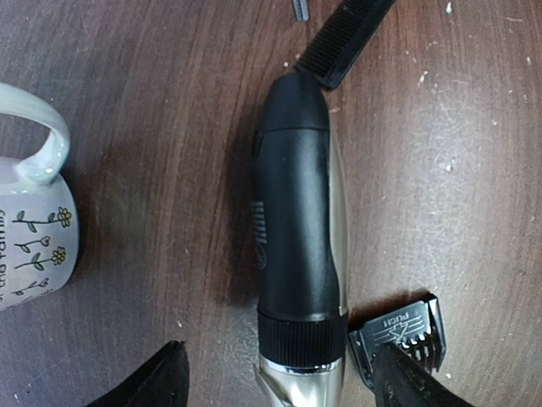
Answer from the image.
- Imagine showing someone this image flipped left-to-right; which object would they see farther right, the small black block seen at (398, 332) or the patterned mug seen at (30, 220)?
- The patterned mug
- Which side of the patterned mug seen at (30, 220) do I nudge, right or left, so it ends up closer to the middle of the image?
- Left
- If pixel rows were numbered from the bottom of the photo upward, which of the small black block seen at (398, 332) or the patterned mug seen at (30, 220) would sit on a higher-numbered row?
- The patterned mug
- Rotating the picture 90 degrees counterclockwise, which would sit farther right, the patterned mug seen at (30, 220) or the small black block seen at (398, 332)?
- The small black block
- Splitting the image down the middle and listing items per half, on which half's list, right or left, does the small black block seen at (398, 332) not appear?
- Left
